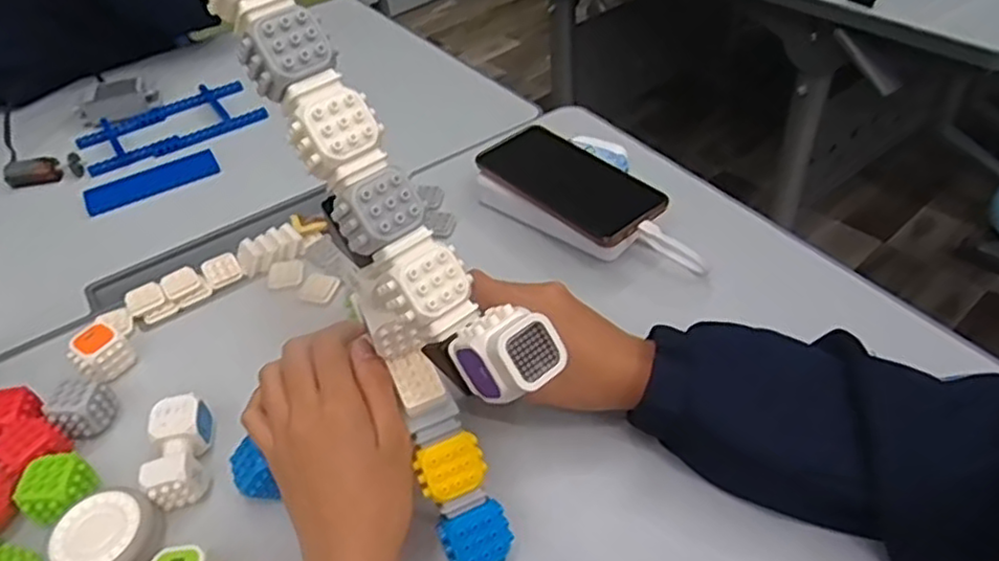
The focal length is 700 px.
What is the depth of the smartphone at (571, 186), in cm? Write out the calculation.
Edge pixels: (494, 146), (638, 225)
Real size parallel to the image plane ~ 13.7 cm
Size in the image = sqrt((638 - 494)**2 + (225 - 146)**2) = 164 px
Distance from the camera = focal length * real size / size in the image = 700 * 13.7 / 164 = 58.5 cm
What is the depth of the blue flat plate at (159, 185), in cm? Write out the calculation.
Edge pixels: (85, 205), (216, 160)
Real size parallel to the image plane ~ 14.0 cm
Size in the image = sqrt((216 - 85)**2 + (205 - 160)**2) = 139 px
Distance from the camera = focal length * real size / size in the image = 700 * 14.0 / 139 = 70.5 cm
